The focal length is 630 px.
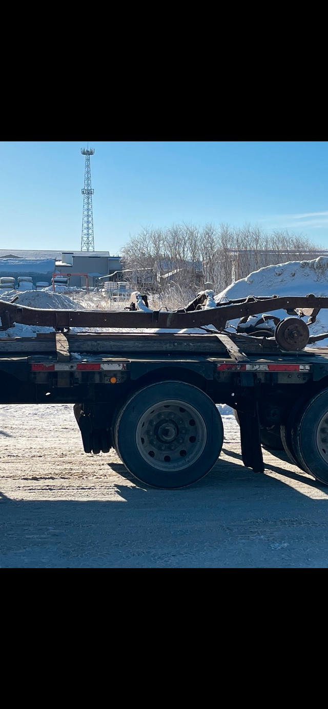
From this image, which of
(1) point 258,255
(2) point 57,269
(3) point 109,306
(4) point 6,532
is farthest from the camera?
(2) point 57,269

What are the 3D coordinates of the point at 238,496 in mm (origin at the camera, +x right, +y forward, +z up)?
(763, 6457, -1465)

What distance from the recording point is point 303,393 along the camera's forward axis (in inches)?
282

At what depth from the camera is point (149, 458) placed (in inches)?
261

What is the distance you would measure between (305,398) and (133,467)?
6.80 feet

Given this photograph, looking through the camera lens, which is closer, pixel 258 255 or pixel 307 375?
pixel 307 375

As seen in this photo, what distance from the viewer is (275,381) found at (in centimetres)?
688

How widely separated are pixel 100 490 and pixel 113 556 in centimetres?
185

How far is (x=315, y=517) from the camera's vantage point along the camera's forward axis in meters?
5.79

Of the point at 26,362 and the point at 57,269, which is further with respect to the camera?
the point at 57,269

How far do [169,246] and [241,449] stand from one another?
87.1 feet

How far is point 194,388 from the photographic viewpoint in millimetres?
6684

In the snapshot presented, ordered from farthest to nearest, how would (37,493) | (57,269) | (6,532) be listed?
(57,269) > (37,493) > (6,532)

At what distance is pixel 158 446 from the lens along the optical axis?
22.0 feet

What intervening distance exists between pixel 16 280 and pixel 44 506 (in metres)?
54.6

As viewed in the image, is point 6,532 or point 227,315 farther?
point 227,315

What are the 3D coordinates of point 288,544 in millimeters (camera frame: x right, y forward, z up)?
(1012, 5086, -1540)

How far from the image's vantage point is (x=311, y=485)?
275 inches

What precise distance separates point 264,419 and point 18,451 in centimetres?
326

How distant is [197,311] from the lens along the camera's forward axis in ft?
24.3

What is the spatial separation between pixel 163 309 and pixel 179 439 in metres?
17.3

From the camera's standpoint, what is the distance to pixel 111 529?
17.7 feet

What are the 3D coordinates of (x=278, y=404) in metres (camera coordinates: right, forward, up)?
(1.34, 7.38, -0.59)
